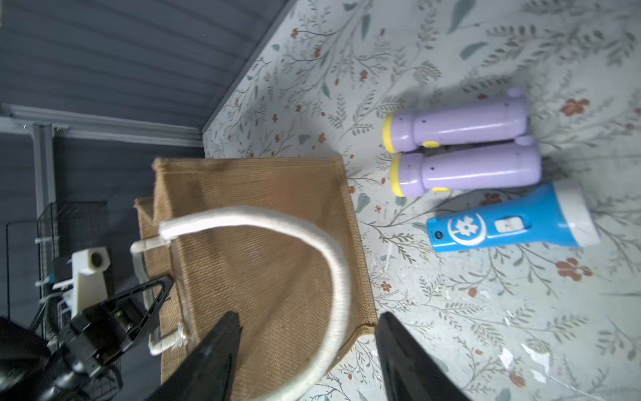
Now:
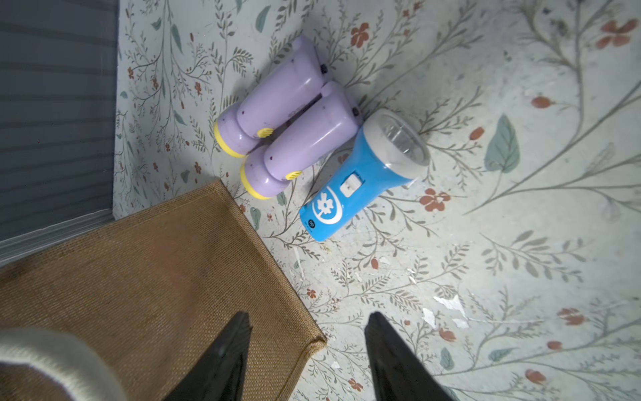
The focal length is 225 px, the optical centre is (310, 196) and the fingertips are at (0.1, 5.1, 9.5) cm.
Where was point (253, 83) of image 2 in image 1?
[428, 96]
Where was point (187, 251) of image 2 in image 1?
[311, 205]
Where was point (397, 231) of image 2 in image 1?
[514, 277]
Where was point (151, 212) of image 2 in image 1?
[294, 161]
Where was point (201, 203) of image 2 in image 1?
[323, 170]
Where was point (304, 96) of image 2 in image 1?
[496, 134]
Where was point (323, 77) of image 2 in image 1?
[525, 128]
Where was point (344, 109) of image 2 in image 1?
[538, 163]
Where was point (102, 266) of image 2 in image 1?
[262, 188]
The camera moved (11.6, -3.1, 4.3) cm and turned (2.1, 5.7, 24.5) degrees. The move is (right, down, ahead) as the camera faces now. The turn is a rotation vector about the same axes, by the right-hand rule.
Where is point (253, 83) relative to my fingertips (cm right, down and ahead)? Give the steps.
In image 1: (428, 96)
Lens distortion: small
With the camera's turn undone = (428, 96) rotated by (-2.1, -5.7, -24.5) degrees = (353, 76)
Parallax in x = 353 - 253 = 100 px
Pixels from centre = 353 - 310 = 43 px
Depth = (focal length * move right - pixels from centre * move ahead) / parallax = (225 * 11.6 - 43 * 4.3) / 100 = (2610 - 184.9) / 100 = 2425.1 / 100 = 24.3 cm
Right of the camera ≈ -6.1 cm
Down from the camera ≈ -11.3 cm
Offset = (right, down, depth) - fingertips = (-6.1, -11.3, 24.3) - (0.1, 5.1, 9.5) = (-6.2, -16.4, 14.8) cm
Would the fingertips close on that exact spot? no
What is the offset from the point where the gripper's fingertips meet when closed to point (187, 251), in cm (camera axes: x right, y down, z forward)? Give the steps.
In image 1: (311, 205)
Lens distortion: small
With the camera's turn undone = (311, 205) rotated by (-2.1, -5.7, -24.5) degrees = (295, 217)
Parallax in x = 295 - 187 = 108 px
Pixels from centre = 295 - 310 = -15 px
Depth = (focal length * move right - pixels from centre * move ahead) / parallax = (225 * 11.6 - (-15) * 4.3) / 108 = (2610 - (-64.5)) / 108 = 2674.5 / 108 = 24.8 cm
Right of the camera ≈ -13.6 cm
Down from the camera ≈ 5.6 cm
Offset = (right, down, depth) - fingertips = (-13.6, 5.6, 24.8) - (0.1, 5.1, 9.5) = (-13.7, 0.5, 15.3) cm
Would the fingertips close on that exact spot? no
